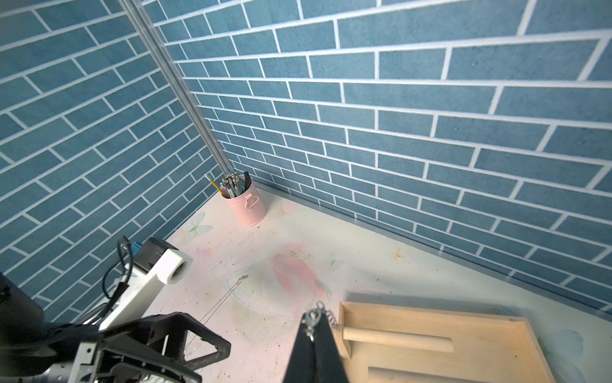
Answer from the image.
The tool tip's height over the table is 38 centimetres.
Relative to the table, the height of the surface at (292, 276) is 0 centimetres.
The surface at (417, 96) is 32 centimetres above the table.
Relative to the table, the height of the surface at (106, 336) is 30 centimetres.
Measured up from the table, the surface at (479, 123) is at 29 centimetres.
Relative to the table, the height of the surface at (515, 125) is 30 centimetres.
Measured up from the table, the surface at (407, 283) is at 0 centimetres.
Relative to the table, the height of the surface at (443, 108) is 31 centimetres.
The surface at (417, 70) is 36 centimetres above the table.
